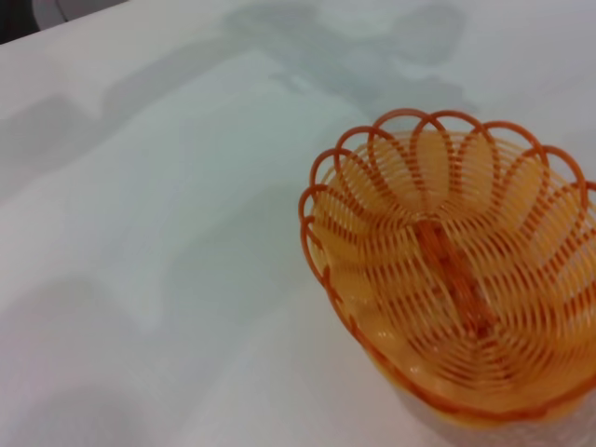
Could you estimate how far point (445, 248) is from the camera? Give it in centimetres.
Point (445, 248) is at a depth of 30.5 cm.
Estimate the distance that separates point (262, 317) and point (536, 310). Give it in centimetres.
Measured in 3D, the distance from point (262, 317) to point (536, 310) is 14.2 cm.
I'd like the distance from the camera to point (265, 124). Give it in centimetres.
The distance from the camera to point (265, 124) comes out to 45.0 cm.
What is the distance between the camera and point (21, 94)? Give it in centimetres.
The estimated depth of point (21, 94) from the camera is 54.5 cm.
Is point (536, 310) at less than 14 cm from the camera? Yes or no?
No
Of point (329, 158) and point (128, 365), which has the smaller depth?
From the camera's viewpoint, the closer of point (329, 158) and point (128, 365) is point (128, 365).
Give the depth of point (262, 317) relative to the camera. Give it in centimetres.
The distance between the lens and point (262, 317) is 31.5 cm.
